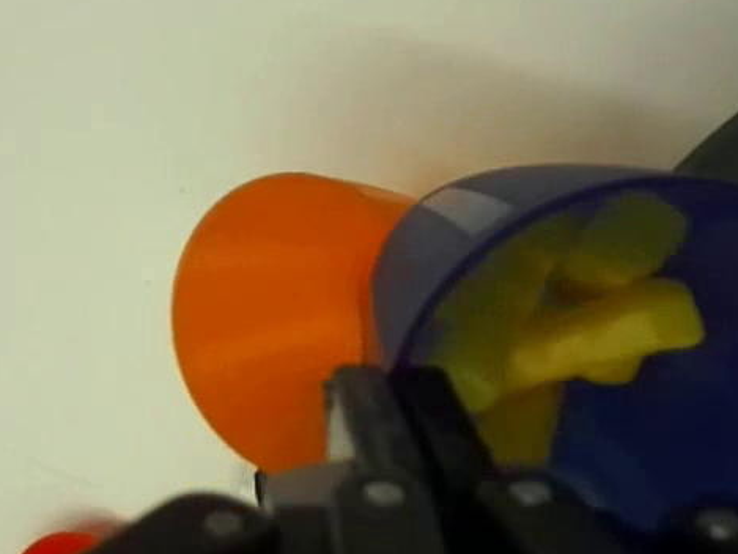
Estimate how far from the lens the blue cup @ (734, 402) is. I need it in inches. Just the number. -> 8.2
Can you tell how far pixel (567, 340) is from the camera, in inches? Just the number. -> 8.1
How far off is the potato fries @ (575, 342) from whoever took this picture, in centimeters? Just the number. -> 20.6
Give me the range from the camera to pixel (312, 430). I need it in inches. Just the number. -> 12.4
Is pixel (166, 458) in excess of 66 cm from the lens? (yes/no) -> No
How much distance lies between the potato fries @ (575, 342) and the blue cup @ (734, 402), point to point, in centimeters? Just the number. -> 2.9
